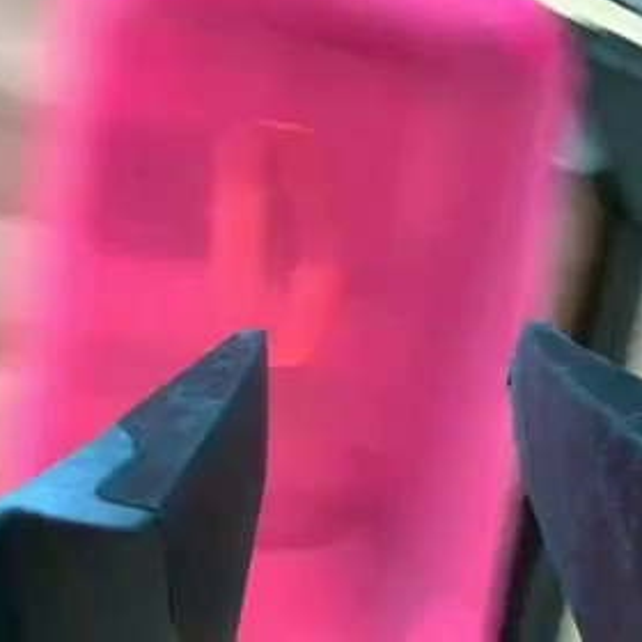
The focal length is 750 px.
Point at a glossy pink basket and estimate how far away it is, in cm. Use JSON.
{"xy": [306, 104], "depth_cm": 23.2}
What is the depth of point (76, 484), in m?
0.061
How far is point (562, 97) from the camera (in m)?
0.198
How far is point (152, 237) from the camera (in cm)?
22.0
